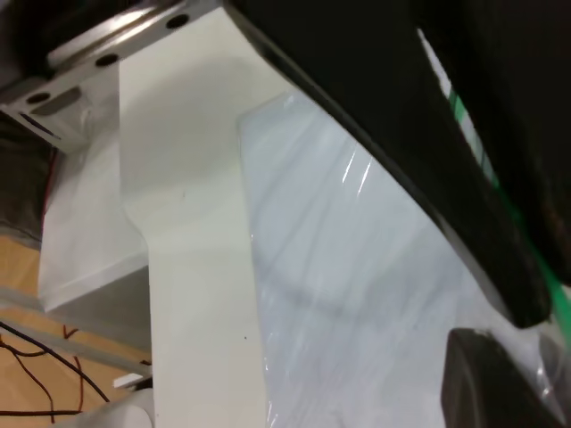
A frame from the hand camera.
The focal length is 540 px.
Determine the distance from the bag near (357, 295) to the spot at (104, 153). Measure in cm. 96.1 cm
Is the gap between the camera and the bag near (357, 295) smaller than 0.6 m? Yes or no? Yes
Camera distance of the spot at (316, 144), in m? 0.349 m
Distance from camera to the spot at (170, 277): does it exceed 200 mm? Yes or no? Yes
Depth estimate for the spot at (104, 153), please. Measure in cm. 114.3 cm
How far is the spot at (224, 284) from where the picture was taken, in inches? 13.4 in
